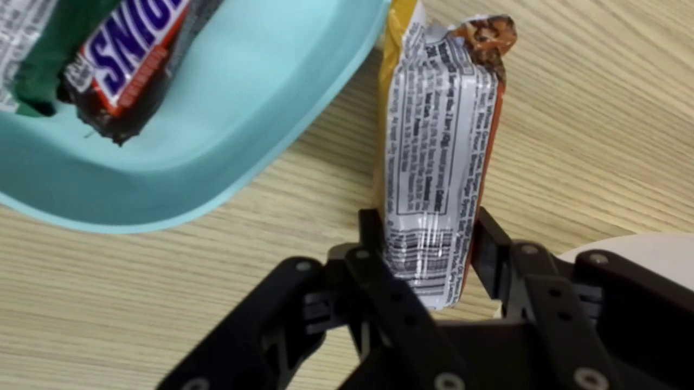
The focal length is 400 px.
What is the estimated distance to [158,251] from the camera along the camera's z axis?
194 mm

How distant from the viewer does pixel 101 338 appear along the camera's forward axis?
20.6cm

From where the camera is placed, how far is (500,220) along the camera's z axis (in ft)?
0.730

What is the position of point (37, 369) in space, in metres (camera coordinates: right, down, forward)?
(-0.163, 0.094, 0.206)

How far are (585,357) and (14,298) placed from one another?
237mm

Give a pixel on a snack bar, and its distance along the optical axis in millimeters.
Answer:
(434,157), 131 millimeters

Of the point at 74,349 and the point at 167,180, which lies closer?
the point at 167,180

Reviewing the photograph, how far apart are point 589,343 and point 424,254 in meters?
0.074

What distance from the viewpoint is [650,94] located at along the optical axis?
0.209 meters

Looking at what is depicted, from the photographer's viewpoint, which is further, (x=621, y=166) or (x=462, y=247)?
(x=621, y=166)

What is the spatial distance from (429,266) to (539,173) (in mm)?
105

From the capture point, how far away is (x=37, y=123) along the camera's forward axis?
0.162m

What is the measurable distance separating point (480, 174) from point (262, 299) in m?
0.082

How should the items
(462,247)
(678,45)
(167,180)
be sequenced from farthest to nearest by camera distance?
(678,45), (167,180), (462,247)

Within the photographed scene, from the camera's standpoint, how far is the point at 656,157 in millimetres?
225

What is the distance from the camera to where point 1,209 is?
17.4 cm

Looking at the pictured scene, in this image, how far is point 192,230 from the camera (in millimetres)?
193

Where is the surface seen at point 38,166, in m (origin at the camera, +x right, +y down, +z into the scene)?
(-0.124, -0.010, 0.158)
